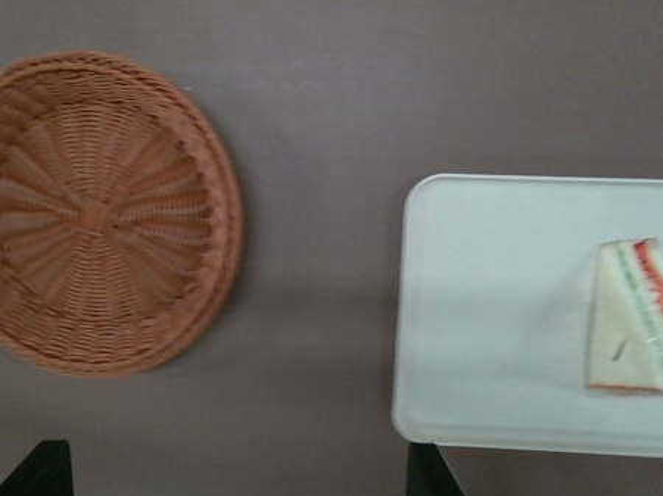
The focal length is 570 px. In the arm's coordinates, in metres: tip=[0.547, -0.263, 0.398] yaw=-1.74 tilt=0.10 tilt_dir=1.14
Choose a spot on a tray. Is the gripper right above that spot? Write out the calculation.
Tray: at (500, 249)
Spot straight below the gripper: (310, 261)
Offset right in the picture ≈ 0.178 m
Offset up in the picture ≈ 0.012 m
Picture right, in the arm's axes = (cos(yaw), sin(yaw)) = (cos(-1.74), sin(-1.74)) = (-0.168, -0.986)
Picture up, in the arm's axes = (-sin(yaw), cos(yaw)) = (0.986, -0.168)
Move = offset right · picture right + offset up · picture up = 0.178 · (-0.168, -0.986) + 0.012 · (0.986, -0.168) = (-0.018, -0.178) m
Target = tip + move = (0.547, -0.263) + (-0.018, -0.178) = (0.529, -0.441) m
Distance to move = √((-0.018)² + (-0.178)²) = 0.179 m
Lined up (within 0.02 m)? 0.179 ≥ 0.02, so no
